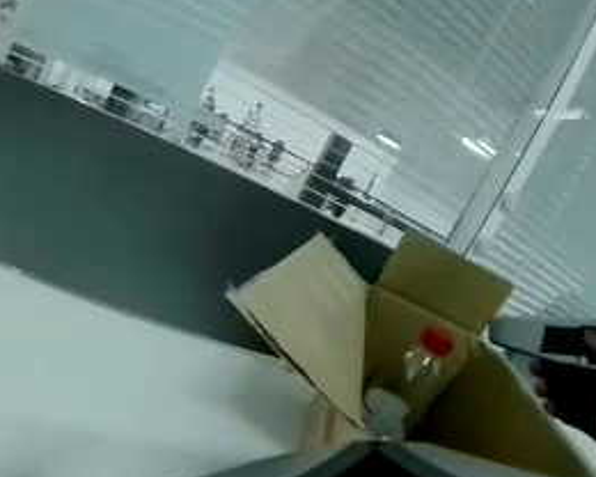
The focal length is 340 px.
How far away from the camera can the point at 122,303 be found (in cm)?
48.4

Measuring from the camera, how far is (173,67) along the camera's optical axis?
1.523ft

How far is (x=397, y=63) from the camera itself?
1.610 ft

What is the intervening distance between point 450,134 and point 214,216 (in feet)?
1.306

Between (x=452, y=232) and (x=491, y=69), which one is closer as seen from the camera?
(x=491, y=69)

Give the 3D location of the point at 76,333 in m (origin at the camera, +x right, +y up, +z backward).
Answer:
(-0.284, -0.114, -0.408)

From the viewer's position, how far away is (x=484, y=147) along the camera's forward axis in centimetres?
55.0

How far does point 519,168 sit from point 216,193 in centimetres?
49.9

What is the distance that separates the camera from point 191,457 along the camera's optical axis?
1.053ft

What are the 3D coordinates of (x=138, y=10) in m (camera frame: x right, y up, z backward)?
(-0.227, 0.311, -0.430)

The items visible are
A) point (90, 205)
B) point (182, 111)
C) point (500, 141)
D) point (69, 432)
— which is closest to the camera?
point (69, 432)

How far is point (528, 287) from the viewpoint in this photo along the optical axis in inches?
24.78

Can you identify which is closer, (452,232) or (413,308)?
(413,308)

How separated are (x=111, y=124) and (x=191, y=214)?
14.9 cm

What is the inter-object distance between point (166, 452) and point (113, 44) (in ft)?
1.668

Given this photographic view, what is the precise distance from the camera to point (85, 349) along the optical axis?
0.393 meters

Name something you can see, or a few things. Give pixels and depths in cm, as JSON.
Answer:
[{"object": "worktop", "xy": [88, 331], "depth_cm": 42.3}]

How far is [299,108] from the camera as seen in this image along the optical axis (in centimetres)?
50.1
